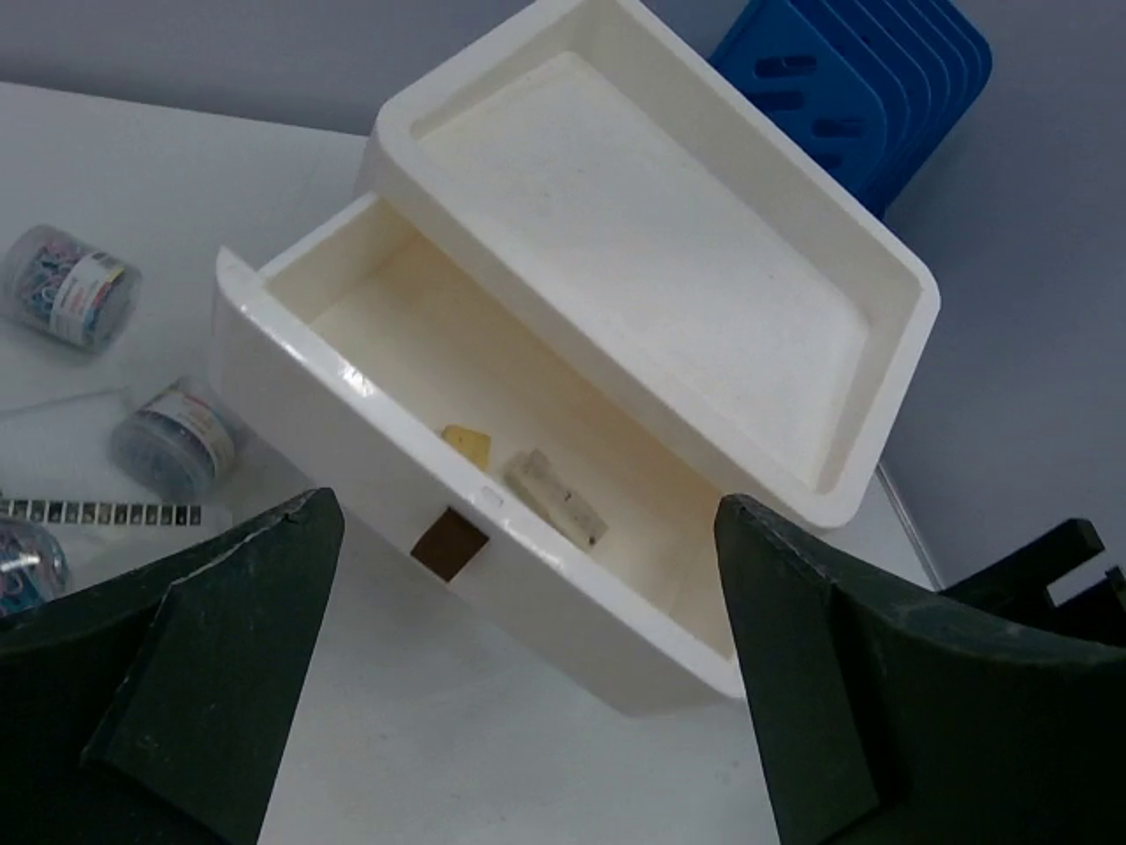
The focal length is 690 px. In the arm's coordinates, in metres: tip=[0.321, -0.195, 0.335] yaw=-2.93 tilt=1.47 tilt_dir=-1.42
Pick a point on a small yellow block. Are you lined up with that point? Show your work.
Small yellow block: pixel (479, 448)
Spot straight below the gripper: (275, 730)
Offset right in the picture ≈ 0.044 m
Offset up in the picture ≈ 0.104 m
Picture right, in the arm's axes = (cos(yaw), sin(yaw)) = (cos(-2.93), sin(-2.93)) = (-0.978, -0.210)
Picture up, in the arm's axes = (-sin(yaw), cos(yaw)) = (0.210, -0.978)
Move = offset right * picture right + offset up * picture up = 0.044 * (-0.978, -0.210) + 0.104 * (0.210, -0.978) = (-0.021, -0.111) m
Target = tip + move = (0.321, -0.195) + (-0.021, -0.111) = (0.300, -0.306) m
Distance to move = sqrt((-0.021)^2 + (-0.111)^2) = 0.113 m
Lined up (within 0.02 m)? 0.113 >= 0.02, so no
